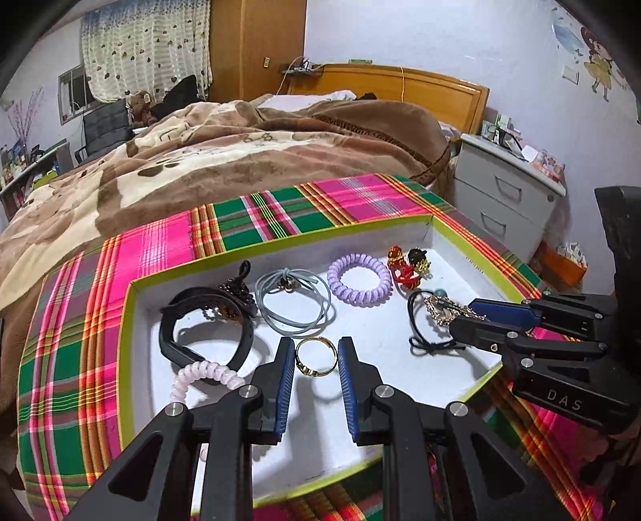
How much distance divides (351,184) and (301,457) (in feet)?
1.118

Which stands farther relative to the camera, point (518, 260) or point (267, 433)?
point (518, 260)

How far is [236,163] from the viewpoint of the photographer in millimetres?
537

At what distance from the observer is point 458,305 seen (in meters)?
0.167

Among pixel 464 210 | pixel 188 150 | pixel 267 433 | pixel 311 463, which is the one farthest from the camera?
pixel 464 210

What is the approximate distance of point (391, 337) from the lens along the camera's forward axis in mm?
162

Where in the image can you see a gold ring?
[316,356]

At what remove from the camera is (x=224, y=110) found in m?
0.932

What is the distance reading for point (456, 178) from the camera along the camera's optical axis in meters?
0.716

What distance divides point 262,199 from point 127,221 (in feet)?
1.004

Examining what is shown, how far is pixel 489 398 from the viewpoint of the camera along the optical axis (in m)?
0.127

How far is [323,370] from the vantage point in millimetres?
138

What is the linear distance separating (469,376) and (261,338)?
0.147 metres

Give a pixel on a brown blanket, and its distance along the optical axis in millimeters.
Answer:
(239,152), 598 millimeters

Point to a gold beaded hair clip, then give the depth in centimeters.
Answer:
(441, 310), 16.9 centimeters

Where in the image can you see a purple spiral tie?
(357, 279)

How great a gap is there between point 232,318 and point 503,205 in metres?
0.867

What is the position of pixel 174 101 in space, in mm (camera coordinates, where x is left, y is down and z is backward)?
(1268, -1585, -1471)

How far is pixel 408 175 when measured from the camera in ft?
2.034

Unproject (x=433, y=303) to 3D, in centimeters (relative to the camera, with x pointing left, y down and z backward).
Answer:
(-8.9, 1.8, -17.3)

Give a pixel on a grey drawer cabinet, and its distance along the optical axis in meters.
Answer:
[508, 192], 0.589 meters

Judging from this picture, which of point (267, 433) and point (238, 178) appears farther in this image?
point (238, 178)
